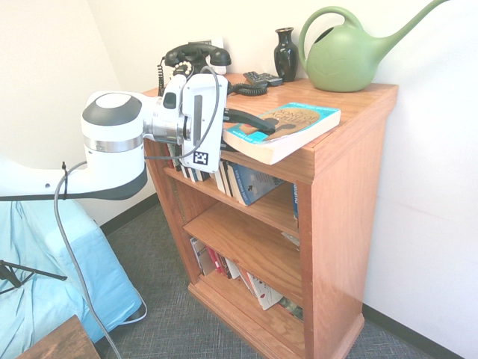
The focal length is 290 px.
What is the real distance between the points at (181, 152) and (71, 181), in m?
0.212
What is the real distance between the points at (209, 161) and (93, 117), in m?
0.230
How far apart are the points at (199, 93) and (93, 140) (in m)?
0.190
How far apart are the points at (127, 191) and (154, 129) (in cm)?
12.3
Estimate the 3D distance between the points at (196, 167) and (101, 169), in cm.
19.1
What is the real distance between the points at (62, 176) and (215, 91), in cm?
29.5
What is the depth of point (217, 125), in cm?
54.9
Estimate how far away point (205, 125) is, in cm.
55.2
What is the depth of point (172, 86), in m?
0.499
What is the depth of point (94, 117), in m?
0.448
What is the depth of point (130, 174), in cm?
50.6
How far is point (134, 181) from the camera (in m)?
0.517
